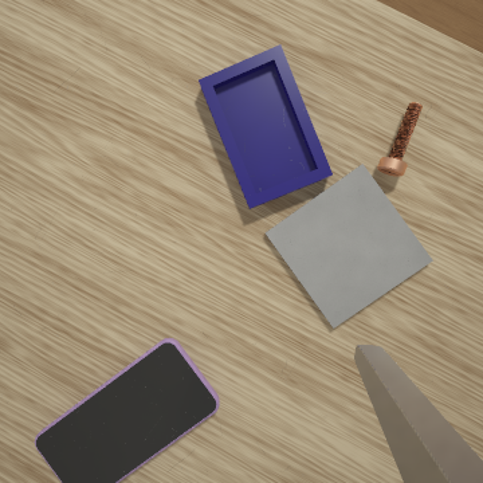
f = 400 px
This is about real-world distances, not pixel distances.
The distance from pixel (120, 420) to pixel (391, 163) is 11 in.
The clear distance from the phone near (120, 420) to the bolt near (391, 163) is 8 in.
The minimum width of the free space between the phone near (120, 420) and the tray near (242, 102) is 5 in.
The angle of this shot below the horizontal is 89°.
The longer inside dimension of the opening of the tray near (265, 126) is 3 in.
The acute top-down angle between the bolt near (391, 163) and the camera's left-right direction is 70°.
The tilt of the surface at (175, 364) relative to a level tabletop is 0°.
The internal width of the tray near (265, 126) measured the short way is 2 in.
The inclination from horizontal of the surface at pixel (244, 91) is 0°.
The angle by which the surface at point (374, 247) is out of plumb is 90°.
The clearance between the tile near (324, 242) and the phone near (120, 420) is 4 in.
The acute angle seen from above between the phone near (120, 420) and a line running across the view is 37°.
